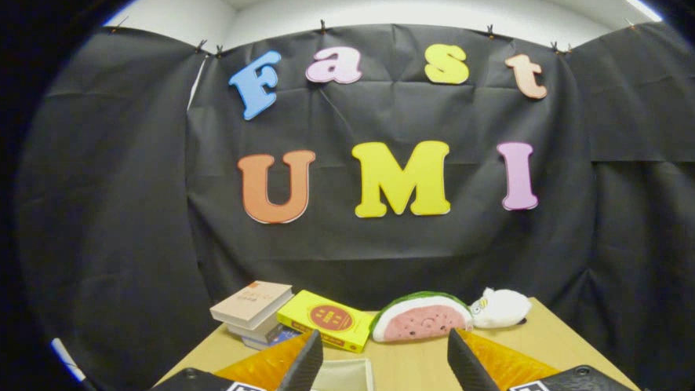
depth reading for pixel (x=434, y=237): 0.866 m
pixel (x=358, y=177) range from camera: 0.942 m
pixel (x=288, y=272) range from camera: 0.952 m
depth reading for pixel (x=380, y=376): 0.428 m
